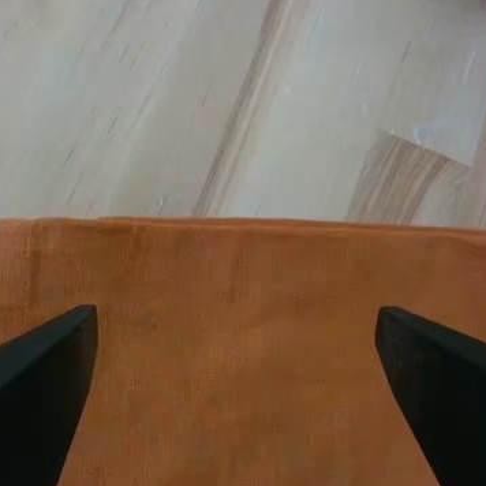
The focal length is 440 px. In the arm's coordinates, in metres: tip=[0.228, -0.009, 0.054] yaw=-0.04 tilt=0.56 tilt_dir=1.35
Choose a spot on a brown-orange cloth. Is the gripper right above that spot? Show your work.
Brown-orange cloth: pixel (242, 400)
Going straight down, the gripper lands at: (212, 327)
Gap right in the image ≈ 0.011 m
Gap up in the image ≈ -0.026 m
Image right, in the arm's axes = (cos(yaw), sin(yaw)) = (cos(-0.04), sin(-0.04)) = (0.999, -0.040)
Image up, in the arm's axes = (-sin(yaw), cos(yaw)) = (0.040, 0.999)
Move = gap right × image right + gap up × image up = 0.011 × (0.999, -0.040) + (-0.026) × (0.040, 0.999) = (0.010, -0.026) m
Goal = tip + move = (0.228, -0.009) + (0.010, -0.026) = (0.238, -0.035) m
Distance to move = √(0.010² + (-0.026)²) = 0.028 m
Lined up (within 0.02 m)? 0.028 ≥ 0.02, so no
